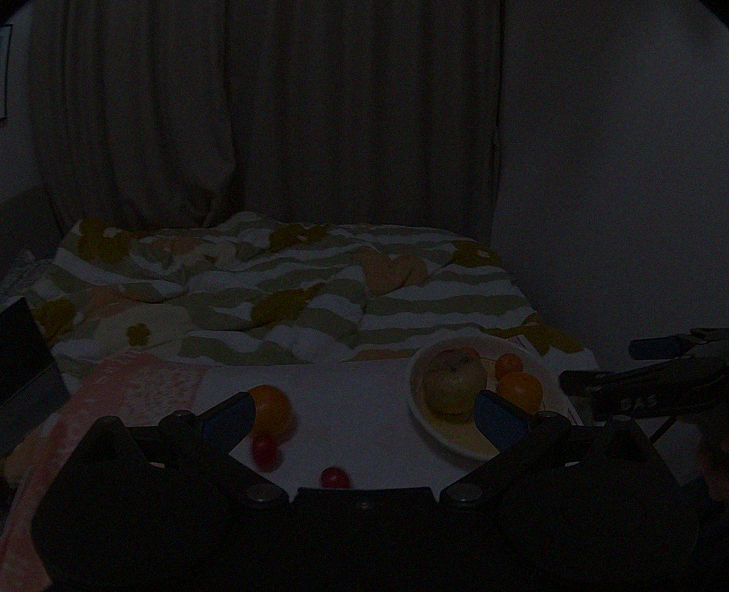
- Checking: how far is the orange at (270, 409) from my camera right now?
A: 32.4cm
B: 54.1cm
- A
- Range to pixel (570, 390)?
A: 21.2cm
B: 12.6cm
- A
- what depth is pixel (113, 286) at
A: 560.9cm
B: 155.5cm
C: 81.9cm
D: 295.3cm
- C
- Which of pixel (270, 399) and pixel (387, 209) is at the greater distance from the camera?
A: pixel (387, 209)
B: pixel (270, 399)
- A
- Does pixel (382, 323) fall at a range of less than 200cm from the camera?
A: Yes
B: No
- A
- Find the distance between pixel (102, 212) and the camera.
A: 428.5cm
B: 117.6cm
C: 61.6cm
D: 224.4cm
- B
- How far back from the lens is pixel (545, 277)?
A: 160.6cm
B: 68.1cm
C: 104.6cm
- C
